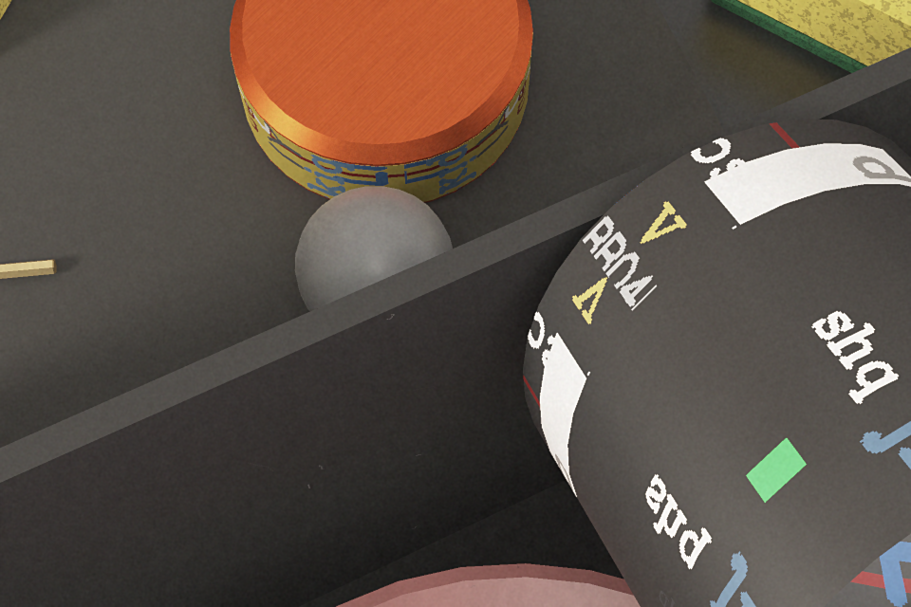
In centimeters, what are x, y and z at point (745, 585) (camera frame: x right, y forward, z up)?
(3.8, 19.8, -3.7)

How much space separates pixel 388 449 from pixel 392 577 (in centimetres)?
9.6

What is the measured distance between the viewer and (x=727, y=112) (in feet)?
1.465

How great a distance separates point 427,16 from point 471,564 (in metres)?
0.151

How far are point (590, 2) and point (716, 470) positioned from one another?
280 mm

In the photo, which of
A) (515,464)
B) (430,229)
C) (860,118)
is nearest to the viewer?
(860,118)

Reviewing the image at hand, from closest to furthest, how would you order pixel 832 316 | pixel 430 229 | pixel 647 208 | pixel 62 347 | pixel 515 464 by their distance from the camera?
pixel 832 316 < pixel 647 208 < pixel 515 464 < pixel 430 229 < pixel 62 347

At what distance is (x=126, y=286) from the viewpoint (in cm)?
42.4

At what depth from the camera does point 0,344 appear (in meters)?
0.418

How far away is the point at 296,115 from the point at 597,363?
0.196 metres

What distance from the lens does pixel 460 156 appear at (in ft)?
1.354

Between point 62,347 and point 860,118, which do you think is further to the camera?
point 62,347

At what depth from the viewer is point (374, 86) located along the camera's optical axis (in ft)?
1.341

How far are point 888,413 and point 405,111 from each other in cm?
23.2

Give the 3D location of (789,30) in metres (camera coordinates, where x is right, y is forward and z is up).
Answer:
(0.100, 0.451, 0.082)

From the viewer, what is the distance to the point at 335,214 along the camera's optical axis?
1.275 ft

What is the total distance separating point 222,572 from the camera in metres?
0.327

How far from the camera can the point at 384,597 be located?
296 millimetres

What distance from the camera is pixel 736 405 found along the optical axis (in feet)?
0.678

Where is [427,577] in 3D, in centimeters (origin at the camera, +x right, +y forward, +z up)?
(-0.6, 29.9, -5.5)

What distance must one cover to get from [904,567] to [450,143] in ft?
0.790

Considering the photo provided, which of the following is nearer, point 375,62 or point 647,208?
point 647,208

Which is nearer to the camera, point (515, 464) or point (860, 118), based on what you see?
point (860, 118)
